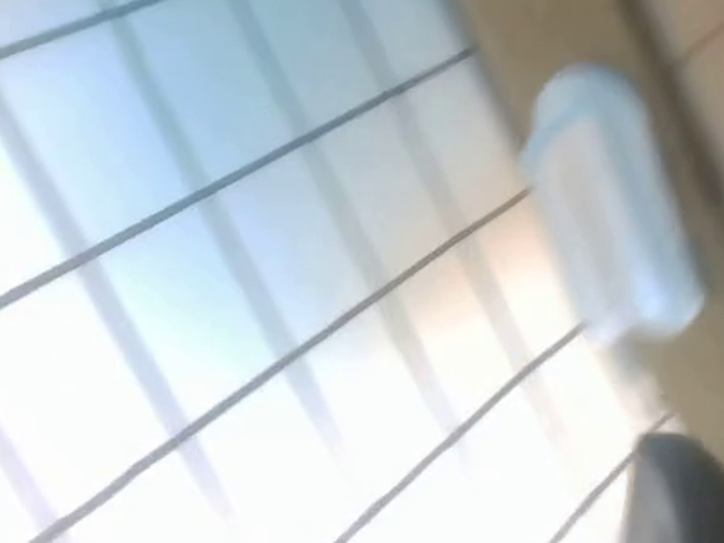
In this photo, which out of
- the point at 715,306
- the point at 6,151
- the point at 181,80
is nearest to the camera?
the point at 6,151

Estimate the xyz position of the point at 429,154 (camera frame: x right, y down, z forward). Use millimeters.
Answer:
(21, -37, 347)

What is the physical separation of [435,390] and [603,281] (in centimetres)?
6.9

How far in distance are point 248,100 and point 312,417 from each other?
89 millimetres

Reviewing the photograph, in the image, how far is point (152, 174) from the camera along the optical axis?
0.913 feet

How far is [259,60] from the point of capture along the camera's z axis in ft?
1.01

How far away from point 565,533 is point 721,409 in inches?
2.51

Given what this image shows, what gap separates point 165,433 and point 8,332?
46 millimetres

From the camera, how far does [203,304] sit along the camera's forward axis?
0.921 ft

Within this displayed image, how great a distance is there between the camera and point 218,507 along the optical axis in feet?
0.89

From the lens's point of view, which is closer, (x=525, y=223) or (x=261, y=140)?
(x=261, y=140)

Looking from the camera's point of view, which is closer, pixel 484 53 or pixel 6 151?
pixel 6 151

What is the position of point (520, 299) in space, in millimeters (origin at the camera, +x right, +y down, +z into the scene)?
(52, 9, 361)

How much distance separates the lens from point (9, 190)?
0.25 m

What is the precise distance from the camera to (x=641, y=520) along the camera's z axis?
0.381 feet

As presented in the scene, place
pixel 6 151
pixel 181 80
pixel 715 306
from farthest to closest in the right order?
1. pixel 715 306
2. pixel 181 80
3. pixel 6 151

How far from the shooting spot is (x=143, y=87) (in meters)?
0.28

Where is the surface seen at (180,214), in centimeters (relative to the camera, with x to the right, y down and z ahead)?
(-4.7, -1.5, 28.1)

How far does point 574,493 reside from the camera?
360 millimetres

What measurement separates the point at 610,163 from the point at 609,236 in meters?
0.02

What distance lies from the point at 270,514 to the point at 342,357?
50mm

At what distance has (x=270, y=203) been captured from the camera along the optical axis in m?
0.30
